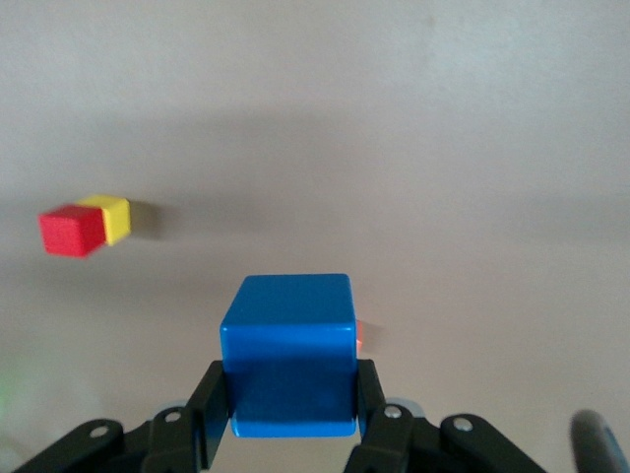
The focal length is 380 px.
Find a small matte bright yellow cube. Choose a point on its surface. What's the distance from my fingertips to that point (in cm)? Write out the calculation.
Where the fingertips would meet: pixel (292, 377), depth ≈ 16.4 cm
Small matte bright yellow cube: pixel (114, 207), depth ≈ 49.6 cm
Ahead = object depth - fingertip depth = 49.6 - 16.4 = 33.2 cm
Right of the fingertips ≈ -25.5 cm
Down from the fingertips ≈ -10.0 cm
Distance = sqrt(ahead^2 + right^2 + down^2) = sqrt(33.2^2 + (-25.5)^2 + (-10.0)^2) = 43.0 cm
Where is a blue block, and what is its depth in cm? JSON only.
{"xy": [289, 325], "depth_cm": 13.8}
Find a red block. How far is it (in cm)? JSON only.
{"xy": [73, 229], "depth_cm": 43.4}
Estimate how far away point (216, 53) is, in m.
0.45
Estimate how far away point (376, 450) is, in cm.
9.3
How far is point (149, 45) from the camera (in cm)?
44.8
